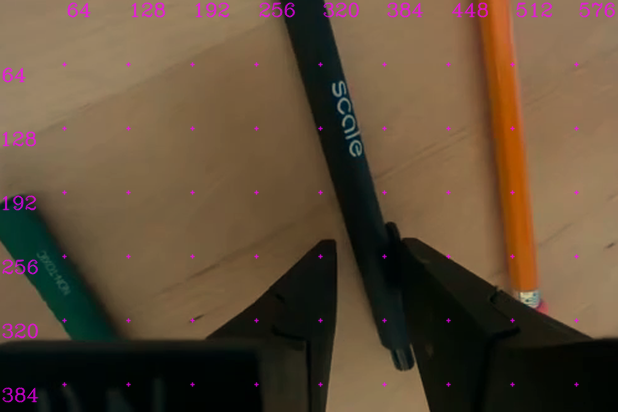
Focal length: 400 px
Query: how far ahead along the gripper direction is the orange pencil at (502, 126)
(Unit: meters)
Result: 0.013 m
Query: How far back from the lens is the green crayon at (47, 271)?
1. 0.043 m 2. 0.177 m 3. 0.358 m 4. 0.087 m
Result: 4
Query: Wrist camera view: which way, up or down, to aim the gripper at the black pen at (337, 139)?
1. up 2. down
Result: 1
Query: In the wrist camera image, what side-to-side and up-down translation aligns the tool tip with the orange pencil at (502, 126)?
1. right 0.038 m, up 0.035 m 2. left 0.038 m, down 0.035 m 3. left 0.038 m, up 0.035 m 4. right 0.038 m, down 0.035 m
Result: 1
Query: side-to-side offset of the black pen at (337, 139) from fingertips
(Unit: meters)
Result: left 0.008 m
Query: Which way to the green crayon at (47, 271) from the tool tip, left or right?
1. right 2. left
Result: 2
